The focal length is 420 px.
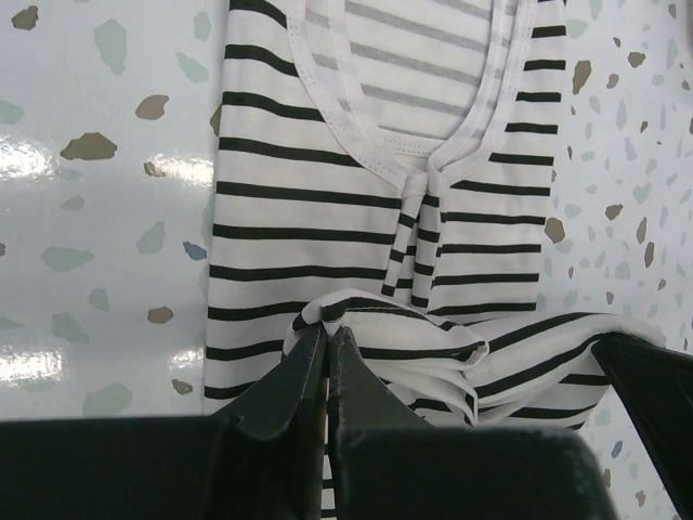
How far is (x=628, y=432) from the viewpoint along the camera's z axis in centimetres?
35.4

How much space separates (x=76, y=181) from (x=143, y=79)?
0.049 metres

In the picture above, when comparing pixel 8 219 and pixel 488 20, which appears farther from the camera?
pixel 488 20

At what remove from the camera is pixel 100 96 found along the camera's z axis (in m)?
0.164

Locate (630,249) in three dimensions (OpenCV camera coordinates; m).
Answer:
(0.213, -0.011, 0.321)

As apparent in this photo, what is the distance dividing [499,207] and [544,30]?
112 mm

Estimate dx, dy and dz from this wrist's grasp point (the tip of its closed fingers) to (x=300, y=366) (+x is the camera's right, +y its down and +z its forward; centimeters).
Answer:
(-0.5, 0.1, -4.6)

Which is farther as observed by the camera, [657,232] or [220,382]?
[657,232]

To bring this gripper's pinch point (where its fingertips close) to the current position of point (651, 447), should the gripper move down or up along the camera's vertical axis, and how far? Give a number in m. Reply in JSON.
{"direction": "down", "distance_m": 0.052}

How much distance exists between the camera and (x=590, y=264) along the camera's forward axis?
0.304 meters

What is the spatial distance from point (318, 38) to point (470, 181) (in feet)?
0.367

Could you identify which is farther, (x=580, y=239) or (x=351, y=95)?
(x=580, y=239)

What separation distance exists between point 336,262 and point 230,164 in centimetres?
6.8

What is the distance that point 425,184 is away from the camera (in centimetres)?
22.6

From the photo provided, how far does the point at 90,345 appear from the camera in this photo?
0.174 m

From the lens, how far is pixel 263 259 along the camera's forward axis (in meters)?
0.194

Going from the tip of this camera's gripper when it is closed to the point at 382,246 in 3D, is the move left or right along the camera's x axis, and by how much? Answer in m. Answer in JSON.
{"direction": "right", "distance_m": 0.024}

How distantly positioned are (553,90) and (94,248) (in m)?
0.271

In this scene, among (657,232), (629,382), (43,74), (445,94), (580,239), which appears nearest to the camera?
(43,74)

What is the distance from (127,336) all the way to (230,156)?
89mm

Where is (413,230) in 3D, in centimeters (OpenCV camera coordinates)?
(3.3, -1.8, 23.3)

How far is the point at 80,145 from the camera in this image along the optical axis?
0.163 m

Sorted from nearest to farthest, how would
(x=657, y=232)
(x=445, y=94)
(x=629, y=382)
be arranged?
(x=629, y=382) < (x=445, y=94) < (x=657, y=232)

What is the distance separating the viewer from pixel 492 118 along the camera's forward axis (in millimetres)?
247

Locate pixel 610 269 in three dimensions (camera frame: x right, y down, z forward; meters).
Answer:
(0.192, 0.004, 0.313)

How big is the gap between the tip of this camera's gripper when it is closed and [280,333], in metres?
0.062

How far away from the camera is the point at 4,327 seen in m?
0.161
